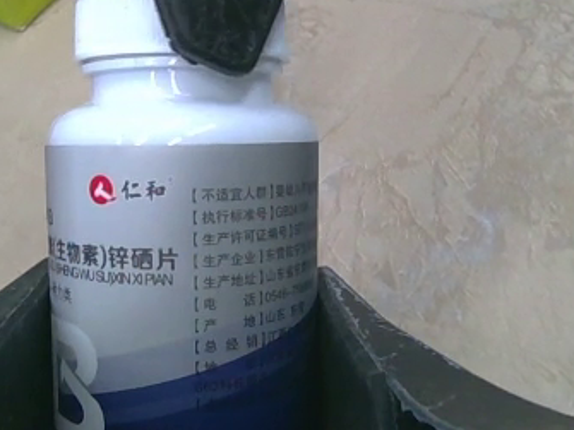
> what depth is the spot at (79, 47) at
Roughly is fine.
Approx. 4 inches.
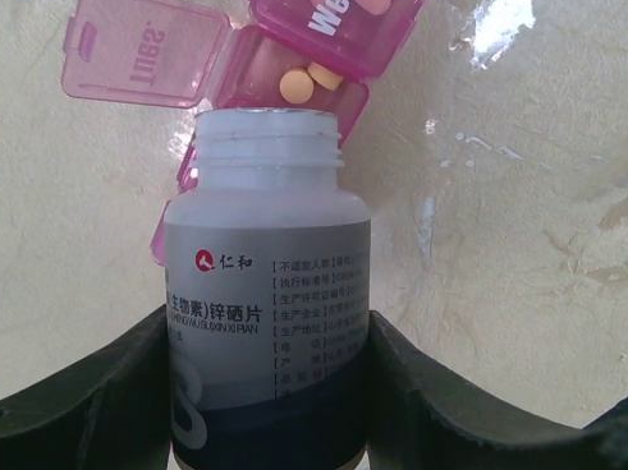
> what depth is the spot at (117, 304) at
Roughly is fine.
Approx. 8 inches.
